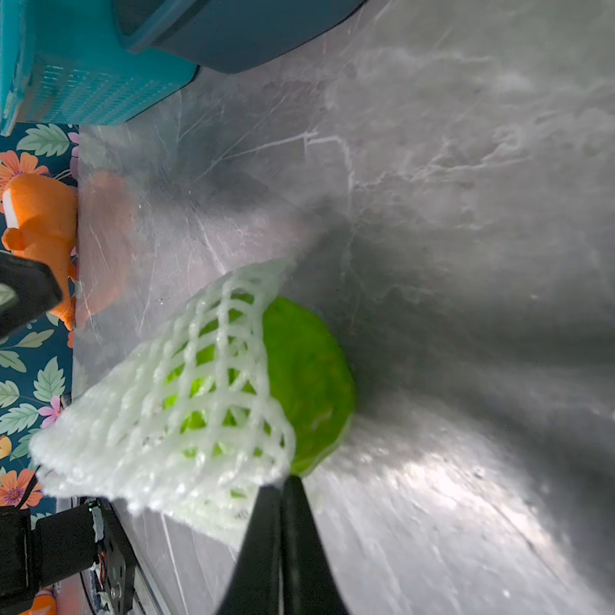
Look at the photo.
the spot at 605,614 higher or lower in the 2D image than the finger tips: lower
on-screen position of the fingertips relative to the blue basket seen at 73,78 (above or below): below
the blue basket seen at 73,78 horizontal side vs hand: left
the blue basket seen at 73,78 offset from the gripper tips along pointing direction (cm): 19.6
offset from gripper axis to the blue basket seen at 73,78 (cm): left 13.2 and up 10.9
